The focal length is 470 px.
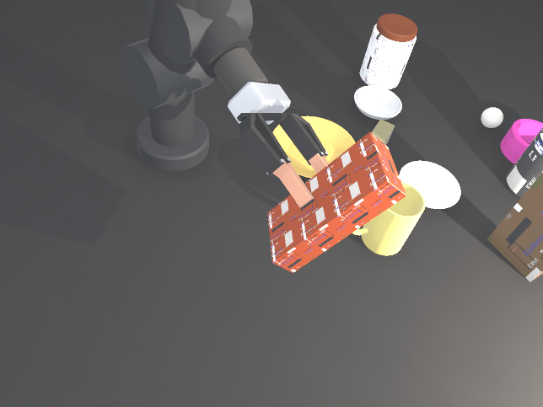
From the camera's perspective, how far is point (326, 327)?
662 mm

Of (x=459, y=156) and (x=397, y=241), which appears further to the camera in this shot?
(x=459, y=156)

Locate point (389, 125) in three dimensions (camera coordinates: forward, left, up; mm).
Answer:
(882, -221, 145)

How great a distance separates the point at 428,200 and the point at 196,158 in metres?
0.412

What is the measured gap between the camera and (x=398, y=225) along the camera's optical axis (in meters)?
0.688

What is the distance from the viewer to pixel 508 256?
30.34 inches

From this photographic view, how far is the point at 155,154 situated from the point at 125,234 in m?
0.144

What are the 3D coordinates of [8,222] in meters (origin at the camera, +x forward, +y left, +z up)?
(0.708, 0.383, -0.027)

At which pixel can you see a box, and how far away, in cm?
[335, 204], 54.2 cm

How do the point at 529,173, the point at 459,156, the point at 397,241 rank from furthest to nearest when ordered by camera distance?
1. the point at 459,156
2. the point at 529,173
3. the point at 397,241

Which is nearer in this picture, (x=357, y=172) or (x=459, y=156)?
(x=357, y=172)

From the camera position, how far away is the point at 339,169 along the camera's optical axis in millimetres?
565

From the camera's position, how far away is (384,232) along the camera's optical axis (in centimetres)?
71.1

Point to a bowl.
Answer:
(377, 102)

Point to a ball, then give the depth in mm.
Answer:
[491, 117], 957 mm

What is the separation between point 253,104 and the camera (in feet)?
1.849

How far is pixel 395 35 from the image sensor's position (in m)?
0.921

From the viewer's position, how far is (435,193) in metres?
0.844

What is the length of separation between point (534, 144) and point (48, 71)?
90.4cm

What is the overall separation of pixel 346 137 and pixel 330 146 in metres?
0.034
